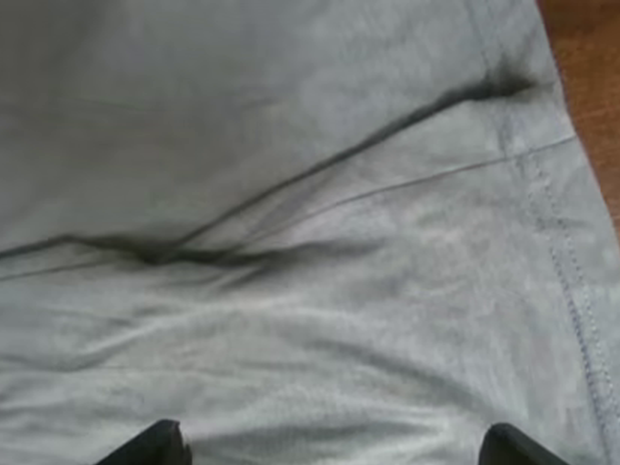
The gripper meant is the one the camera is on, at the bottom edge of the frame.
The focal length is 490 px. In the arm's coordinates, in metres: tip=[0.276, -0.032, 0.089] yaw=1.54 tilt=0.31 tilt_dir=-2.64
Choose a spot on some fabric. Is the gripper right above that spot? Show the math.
Fabric: at (251, 200)
Going straight down, the gripper lands at: (373, 316)
Offset right in the picture ~ -0.048 m
Offset up in the picture ~ 0.045 m
Picture right, in the arm's axes = (cos(yaw), sin(yaw)) = (cos(1.54), sin(1.54)) = (0.031, 1.000)
Picture up, in the arm's axes = (-sin(yaw), cos(yaw)) = (-1.000, 0.031)
Move = offset right * picture right + offset up * picture up = -0.048 * (0.031, 1.000) + 0.045 * (-1.000, 0.031) = (-0.046, -0.047) m
Target = tip + move = (0.276, -0.032) + (-0.046, -0.047) = (0.230, -0.079) m
Length of the move = sqrt((-0.046)**2 + (-0.047)**2) = 0.066 m
Lined up (within 0.02 m)? 0.066 >= 0.02, so no
